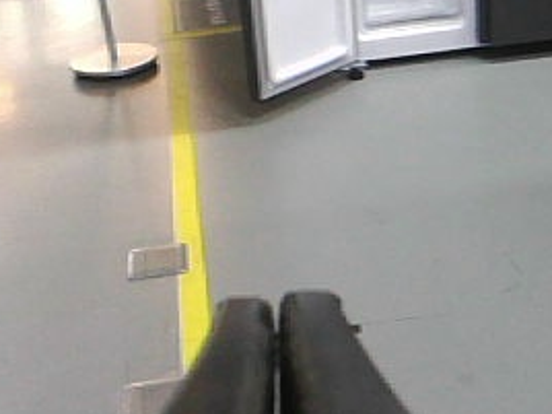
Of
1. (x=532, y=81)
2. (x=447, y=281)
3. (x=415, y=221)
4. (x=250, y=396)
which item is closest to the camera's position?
(x=250, y=396)

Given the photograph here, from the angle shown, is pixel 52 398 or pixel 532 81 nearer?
pixel 52 398

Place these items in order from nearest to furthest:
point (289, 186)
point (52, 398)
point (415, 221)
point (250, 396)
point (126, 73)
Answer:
1. point (250, 396)
2. point (52, 398)
3. point (415, 221)
4. point (289, 186)
5. point (126, 73)

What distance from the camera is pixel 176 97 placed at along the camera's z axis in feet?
9.07

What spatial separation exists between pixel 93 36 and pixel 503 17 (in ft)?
4.59

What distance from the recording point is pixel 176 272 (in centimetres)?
193.1

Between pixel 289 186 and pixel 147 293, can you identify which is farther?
pixel 289 186

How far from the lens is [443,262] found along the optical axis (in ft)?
6.15

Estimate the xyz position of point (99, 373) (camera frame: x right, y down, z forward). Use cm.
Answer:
(-28.1, 26.4, 167.3)

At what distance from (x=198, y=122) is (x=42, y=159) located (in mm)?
400

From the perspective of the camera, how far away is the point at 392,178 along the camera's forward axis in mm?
2202

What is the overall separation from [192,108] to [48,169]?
0.45 metres

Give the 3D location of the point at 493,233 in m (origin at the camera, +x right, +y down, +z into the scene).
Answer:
(0.411, 0.050, 1.948)

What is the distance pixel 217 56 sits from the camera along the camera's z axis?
3.05m

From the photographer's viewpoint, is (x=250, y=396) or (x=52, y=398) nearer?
(x=250, y=396)

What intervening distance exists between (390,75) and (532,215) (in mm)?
877

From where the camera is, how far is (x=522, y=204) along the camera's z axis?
2.04m

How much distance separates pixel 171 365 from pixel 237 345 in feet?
5.25

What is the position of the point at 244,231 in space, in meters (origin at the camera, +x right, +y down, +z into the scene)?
(-0.064, 0.049, 2.055)

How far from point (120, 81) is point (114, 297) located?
46.83 inches

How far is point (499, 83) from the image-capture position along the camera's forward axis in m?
2.62

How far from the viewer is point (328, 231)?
202.2 centimetres

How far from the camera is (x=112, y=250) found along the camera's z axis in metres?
2.03
